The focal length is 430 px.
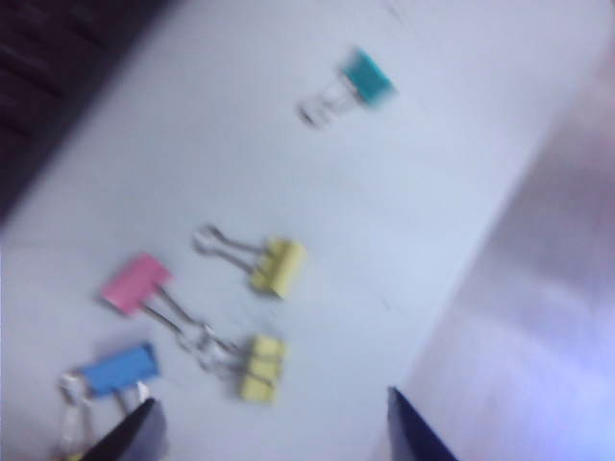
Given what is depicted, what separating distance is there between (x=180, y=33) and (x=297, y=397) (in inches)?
7.88

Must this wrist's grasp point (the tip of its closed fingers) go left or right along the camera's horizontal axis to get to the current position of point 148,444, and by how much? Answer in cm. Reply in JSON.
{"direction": "left", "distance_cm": 2.4}

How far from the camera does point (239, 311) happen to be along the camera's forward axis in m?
0.198

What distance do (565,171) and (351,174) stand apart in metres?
0.168

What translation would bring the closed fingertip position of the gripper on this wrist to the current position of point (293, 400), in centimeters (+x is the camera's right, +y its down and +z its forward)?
(0.0, 3.5, 9.3)

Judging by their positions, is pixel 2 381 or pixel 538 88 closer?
pixel 2 381

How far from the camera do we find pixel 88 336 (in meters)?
0.191

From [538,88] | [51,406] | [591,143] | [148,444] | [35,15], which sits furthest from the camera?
[591,143]

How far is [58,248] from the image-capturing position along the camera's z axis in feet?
0.662

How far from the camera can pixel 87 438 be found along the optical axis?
7.03 inches

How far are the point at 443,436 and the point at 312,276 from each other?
0.400 ft

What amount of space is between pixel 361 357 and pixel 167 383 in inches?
3.33

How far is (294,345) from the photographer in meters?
0.195

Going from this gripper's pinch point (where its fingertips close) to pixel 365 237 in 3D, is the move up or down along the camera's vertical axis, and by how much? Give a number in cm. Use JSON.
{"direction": "up", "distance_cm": 3.5}

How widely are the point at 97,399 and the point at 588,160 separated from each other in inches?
12.72

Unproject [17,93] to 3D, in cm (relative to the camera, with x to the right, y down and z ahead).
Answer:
(-13.6, -6.3, 20.0)

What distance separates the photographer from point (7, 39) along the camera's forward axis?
205mm

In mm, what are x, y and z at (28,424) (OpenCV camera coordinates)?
(-118, 79, 179)

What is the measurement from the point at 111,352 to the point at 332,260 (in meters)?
0.105

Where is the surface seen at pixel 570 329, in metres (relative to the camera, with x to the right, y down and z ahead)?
(0.153, 0.059, 0.263)

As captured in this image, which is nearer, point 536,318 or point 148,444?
point 148,444

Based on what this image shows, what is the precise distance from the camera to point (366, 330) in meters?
0.199

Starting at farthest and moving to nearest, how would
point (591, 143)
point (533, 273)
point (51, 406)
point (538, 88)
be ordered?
point (591, 143)
point (533, 273)
point (538, 88)
point (51, 406)

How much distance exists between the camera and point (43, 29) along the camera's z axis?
0.210 m

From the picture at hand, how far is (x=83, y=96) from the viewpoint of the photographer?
21.2cm

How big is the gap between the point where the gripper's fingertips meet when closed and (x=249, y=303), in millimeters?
107

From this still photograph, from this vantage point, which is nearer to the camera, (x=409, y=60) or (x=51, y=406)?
(x=51, y=406)
